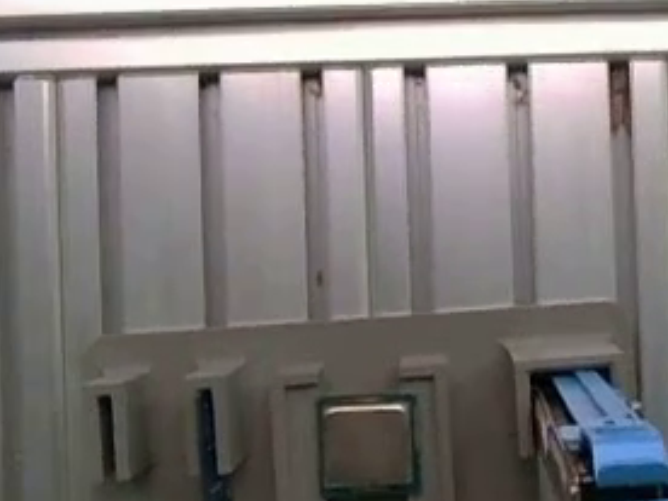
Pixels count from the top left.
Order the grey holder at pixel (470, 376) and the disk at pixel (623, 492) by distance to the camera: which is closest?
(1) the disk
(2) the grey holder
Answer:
(1)
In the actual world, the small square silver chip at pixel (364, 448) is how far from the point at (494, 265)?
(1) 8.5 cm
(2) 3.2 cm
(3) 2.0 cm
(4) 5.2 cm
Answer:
(1)
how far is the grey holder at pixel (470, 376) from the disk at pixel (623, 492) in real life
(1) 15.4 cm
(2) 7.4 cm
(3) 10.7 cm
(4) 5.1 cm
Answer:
(1)
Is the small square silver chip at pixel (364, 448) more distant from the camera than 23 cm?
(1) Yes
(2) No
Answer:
(1)
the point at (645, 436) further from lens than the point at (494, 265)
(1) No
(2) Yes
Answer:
(1)
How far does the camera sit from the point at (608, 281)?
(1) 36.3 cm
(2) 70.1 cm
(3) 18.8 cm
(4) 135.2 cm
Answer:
(1)
